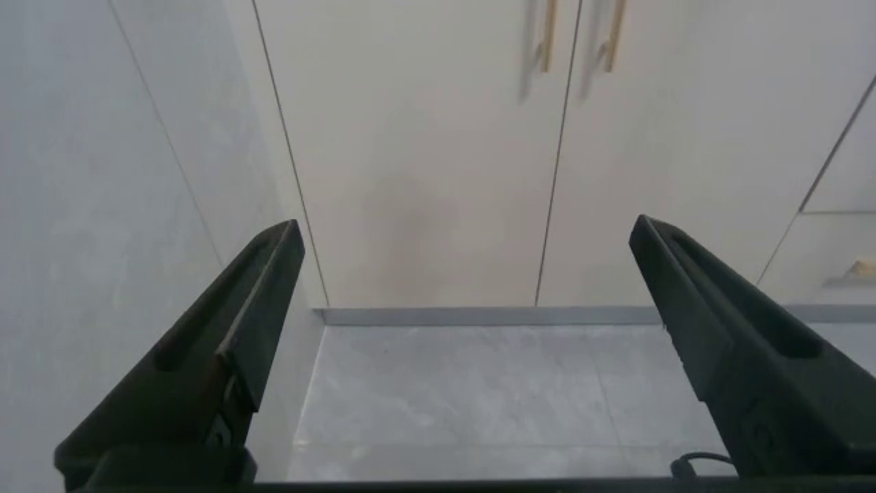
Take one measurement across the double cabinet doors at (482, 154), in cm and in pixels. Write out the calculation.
Actual span ~ 79.6 cm
Edges: (292, 154), (827, 154)
Span in the image = 827 - 292 = 535 px
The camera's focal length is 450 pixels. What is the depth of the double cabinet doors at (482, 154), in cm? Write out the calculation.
Distance = focal length * actual span / span in the image = 450 * 79.6 / 535 = 67.0 cm
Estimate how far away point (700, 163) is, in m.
0.67
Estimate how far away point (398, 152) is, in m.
0.65
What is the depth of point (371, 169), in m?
0.67
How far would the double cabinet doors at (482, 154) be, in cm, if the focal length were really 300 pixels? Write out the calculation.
Distance = focal length * actual span / span in the image = 300 * 79.6 / 535 = 44.6 cm
